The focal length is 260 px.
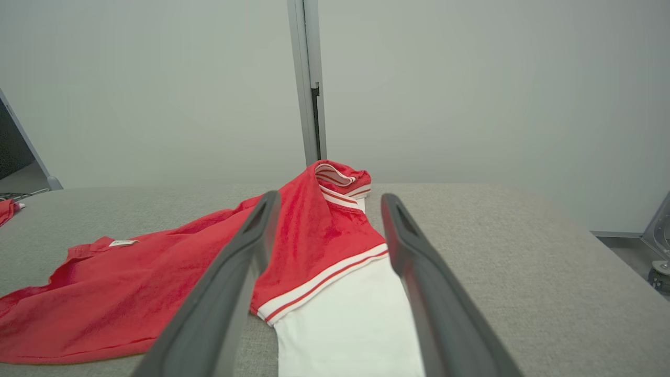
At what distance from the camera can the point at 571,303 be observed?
9.28 inches

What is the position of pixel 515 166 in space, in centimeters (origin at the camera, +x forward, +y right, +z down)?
(68.5, 49.3, -5.3)

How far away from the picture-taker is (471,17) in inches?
21.37

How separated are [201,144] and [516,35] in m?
0.86

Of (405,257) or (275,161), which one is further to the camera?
(275,161)

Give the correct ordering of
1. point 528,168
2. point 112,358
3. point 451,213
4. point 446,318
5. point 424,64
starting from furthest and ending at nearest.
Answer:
point 528,168
point 424,64
point 451,213
point 112,358
point 446,318

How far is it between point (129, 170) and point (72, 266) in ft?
2.35

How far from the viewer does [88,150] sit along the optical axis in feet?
2.74

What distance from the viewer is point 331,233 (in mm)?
321

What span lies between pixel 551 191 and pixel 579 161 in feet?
0.33

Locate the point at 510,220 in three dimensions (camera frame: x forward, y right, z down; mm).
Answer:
(351, 245, 48)

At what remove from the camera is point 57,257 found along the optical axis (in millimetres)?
319

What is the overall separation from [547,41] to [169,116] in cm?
98.1

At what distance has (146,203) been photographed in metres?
0.45

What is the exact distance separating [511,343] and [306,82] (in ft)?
2.10

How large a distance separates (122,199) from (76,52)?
0.56 metres

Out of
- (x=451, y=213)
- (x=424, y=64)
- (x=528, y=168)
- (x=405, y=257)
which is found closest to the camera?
(x=405, y=257)

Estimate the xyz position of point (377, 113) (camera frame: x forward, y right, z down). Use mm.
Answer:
(669, 112, -188)

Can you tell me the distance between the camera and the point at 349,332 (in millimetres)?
218

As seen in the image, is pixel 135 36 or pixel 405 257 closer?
pixel 405 257

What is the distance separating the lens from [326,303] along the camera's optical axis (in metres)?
0.24

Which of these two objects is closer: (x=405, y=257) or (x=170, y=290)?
(x=405, y=257)

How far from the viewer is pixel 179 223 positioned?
373mm
